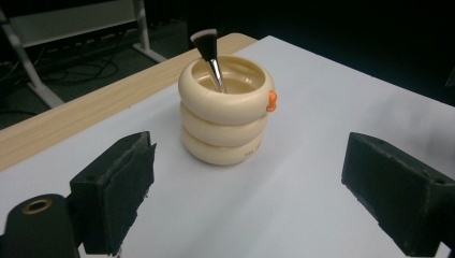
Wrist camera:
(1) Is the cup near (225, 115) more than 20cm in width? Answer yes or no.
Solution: no
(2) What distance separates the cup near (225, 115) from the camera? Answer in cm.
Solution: Roughly 22.1cm.
